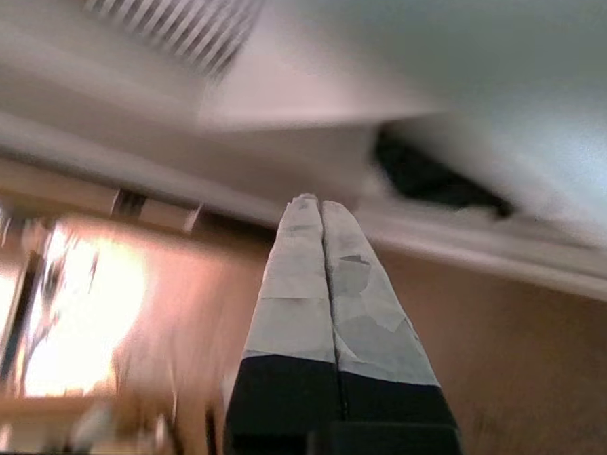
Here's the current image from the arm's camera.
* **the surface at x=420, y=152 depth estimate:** 875 mm.
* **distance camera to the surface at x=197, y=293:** 1655 mm.
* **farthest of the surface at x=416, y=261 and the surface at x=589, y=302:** The surface at x=416, y=261.
